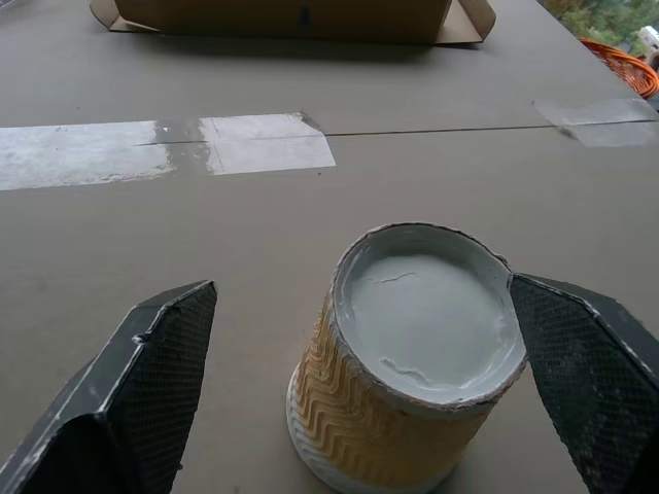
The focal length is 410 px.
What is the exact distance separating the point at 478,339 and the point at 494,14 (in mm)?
393

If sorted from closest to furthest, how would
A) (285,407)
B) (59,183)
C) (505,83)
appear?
(285,407) < (59,183) < (505,83)

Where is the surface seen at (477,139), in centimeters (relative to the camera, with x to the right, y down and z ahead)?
(10.7, -7.6, 28.4)

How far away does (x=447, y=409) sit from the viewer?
0.315ft

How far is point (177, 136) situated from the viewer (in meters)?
0.26

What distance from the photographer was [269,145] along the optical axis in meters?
0.26

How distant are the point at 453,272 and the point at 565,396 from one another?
0.05 m

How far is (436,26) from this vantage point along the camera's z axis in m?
0.36

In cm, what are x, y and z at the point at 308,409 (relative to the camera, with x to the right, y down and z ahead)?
(-0.5, 5.2, 13.1)

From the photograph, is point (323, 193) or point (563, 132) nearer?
point (323, 193)

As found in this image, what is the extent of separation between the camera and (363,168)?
0.26 metres

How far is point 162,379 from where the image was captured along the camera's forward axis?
0.231ft

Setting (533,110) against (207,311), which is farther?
(533,110)

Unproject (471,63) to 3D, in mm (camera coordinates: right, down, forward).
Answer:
(128, -161, 353)

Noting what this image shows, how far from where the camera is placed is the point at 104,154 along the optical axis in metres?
0.25

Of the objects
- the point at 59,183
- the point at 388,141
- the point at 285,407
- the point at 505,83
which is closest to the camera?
the point at 285,407

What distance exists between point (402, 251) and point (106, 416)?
0.287 ft

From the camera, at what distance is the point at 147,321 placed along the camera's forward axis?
0.07m

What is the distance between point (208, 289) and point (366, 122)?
22.0cm

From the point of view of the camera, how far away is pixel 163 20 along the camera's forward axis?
1.043 ft

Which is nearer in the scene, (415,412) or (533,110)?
(415,412)

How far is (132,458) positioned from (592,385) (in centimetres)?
7.7
